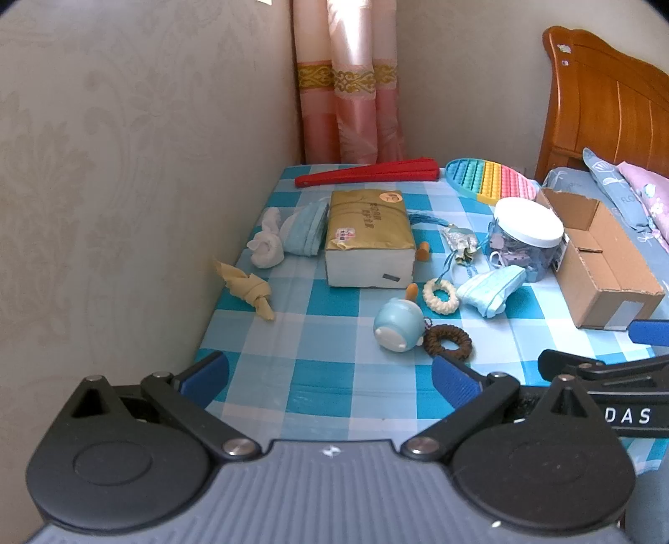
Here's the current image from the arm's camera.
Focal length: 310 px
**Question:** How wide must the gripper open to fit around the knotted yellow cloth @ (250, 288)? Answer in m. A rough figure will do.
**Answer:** 0.03 m.

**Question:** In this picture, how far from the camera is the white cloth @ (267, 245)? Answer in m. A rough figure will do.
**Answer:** 0.38 m.

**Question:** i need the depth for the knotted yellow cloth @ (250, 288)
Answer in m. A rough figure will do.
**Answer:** 0.33 m.

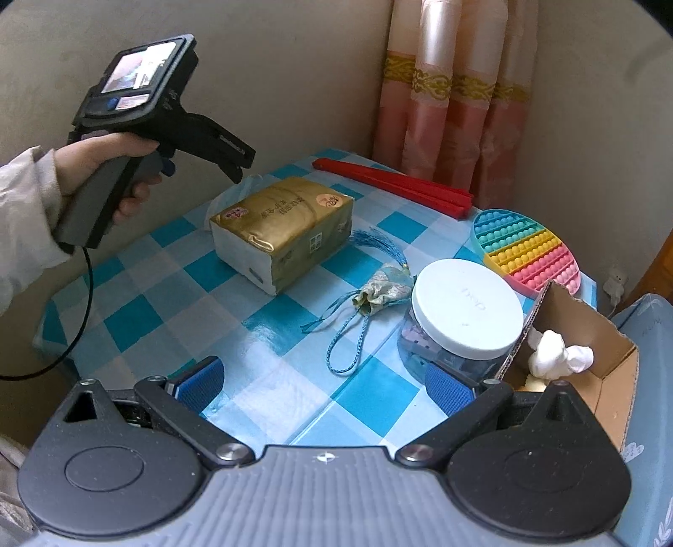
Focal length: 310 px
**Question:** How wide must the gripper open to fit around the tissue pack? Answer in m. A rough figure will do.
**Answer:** 0.15 m.

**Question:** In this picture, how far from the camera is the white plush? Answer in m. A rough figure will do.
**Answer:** 0.22 m.

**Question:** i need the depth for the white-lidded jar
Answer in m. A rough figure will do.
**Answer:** 0.23 m.

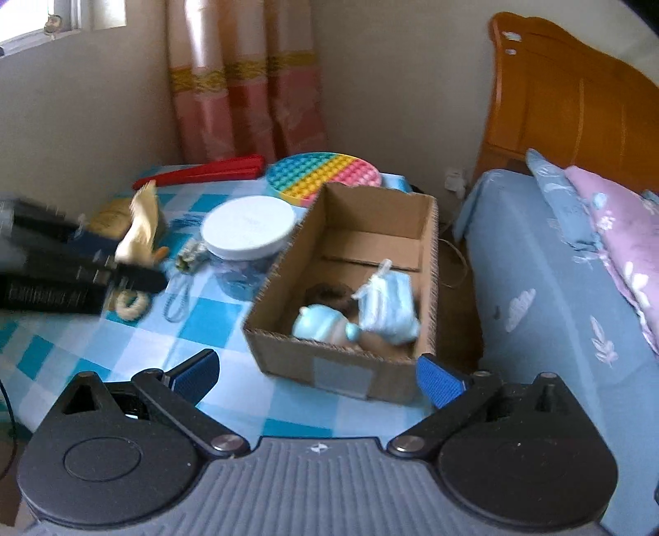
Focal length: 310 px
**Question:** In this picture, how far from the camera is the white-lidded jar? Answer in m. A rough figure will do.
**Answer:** 0.29 m.

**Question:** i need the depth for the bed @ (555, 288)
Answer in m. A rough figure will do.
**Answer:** 0.49 m.

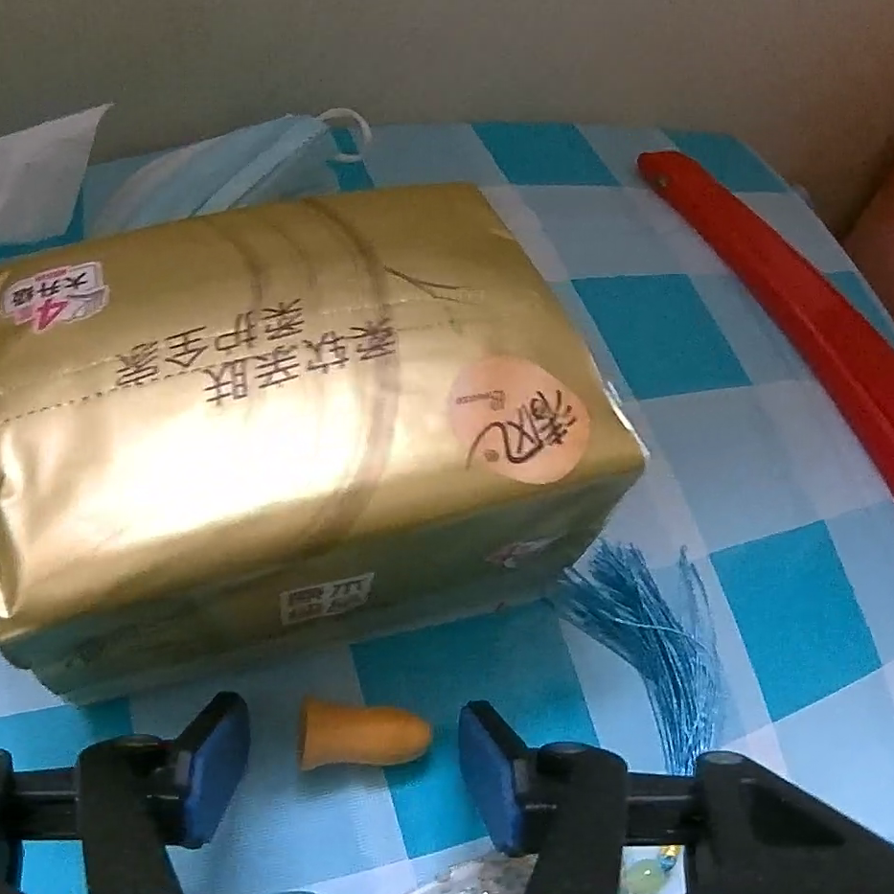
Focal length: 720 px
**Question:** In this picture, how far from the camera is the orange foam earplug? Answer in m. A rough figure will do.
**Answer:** 0.16 m.

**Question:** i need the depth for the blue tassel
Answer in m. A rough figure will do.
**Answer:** 0.19 m.

